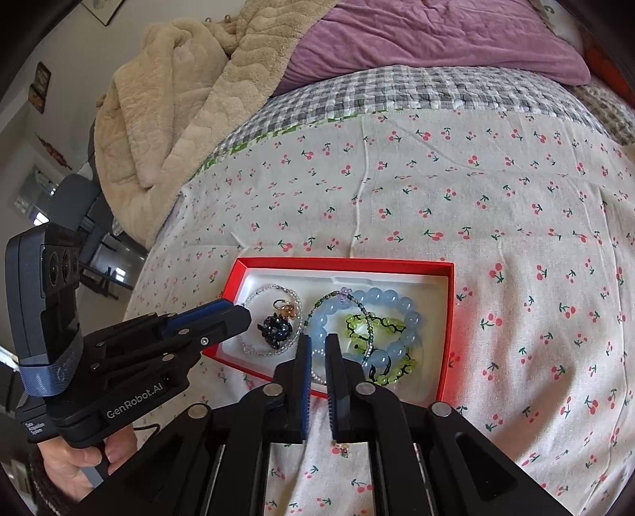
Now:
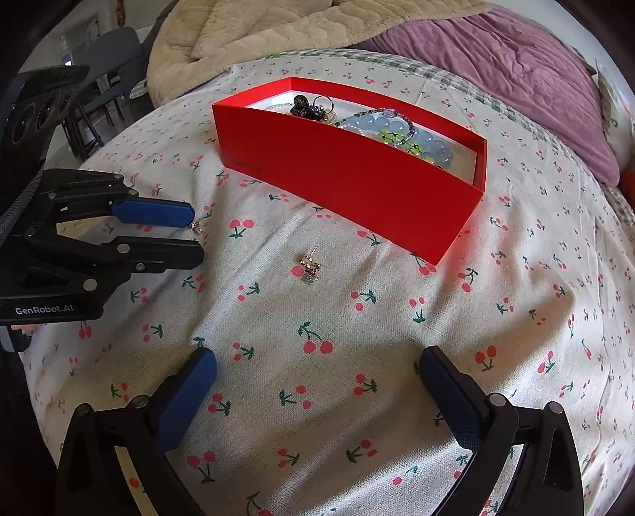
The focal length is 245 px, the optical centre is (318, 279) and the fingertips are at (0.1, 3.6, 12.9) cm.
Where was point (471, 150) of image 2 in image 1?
[441, 276]
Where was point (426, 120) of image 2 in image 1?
[385, 267]
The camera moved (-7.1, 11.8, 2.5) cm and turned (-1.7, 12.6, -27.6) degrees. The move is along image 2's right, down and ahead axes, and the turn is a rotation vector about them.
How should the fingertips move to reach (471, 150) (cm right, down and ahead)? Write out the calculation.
Match in image 1: (441, 276)
Lens distortion: too large to triangulate
Depth ≈ 13.4 cm
Right of the camera ≈ 11.0 cm
Down from the camera ≈ -9.4 cm
From the fingertips = (right, down, depth) - fingertips = (11.0, -9.4, 13.4) - (0.1, 3.6, 12.9) = (10.9, -13.0, 0.5) cm
Between the fingers? no
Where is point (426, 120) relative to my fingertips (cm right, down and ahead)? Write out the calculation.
Match in image 1: (385, 267)
Lens distortion: too large to triangulate
Depth ≈ 14.1 cm
Right of the camera ≈ 8.0 cm
Down from the camera ≈ -11.8 cm
From the fingertips = (right, down, depth) - fingertips = (8.0, -11.8, 14.1) - (0.1, 3.6, 12.9) = (7.9, -15.4, 1.2) cm
Between the fingers? no
